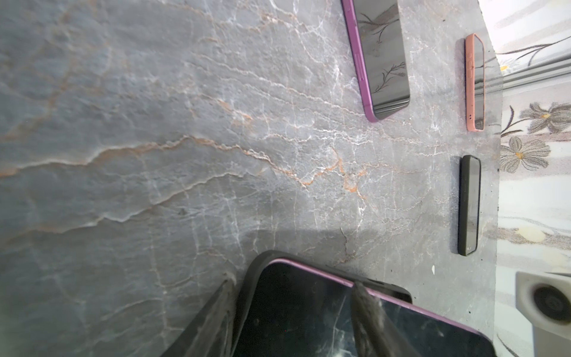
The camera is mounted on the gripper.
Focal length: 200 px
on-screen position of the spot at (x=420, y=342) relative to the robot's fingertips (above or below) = below
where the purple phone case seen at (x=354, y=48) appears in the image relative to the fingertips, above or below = above
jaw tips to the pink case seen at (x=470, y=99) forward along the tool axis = 0.286 m
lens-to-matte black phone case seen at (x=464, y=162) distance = 0.314 m
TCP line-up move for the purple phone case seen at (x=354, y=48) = 0.049 m to the right, 0.101 m up
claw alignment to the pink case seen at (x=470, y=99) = 0.303 m to the right, 0.046 m up
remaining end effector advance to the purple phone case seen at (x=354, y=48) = 0.114 m
